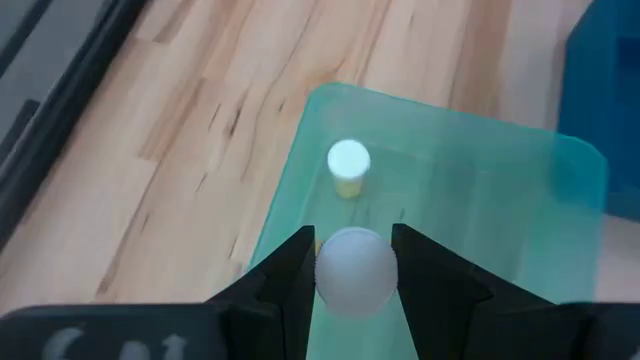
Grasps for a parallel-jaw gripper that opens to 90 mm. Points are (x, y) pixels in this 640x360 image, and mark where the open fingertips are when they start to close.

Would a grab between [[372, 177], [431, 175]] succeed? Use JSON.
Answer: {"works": false, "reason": "finger_hits_object"}

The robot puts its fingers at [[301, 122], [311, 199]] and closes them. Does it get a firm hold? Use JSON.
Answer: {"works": false, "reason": "slips"}

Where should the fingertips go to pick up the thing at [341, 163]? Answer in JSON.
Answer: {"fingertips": [[314, 174], [382, 175]]}

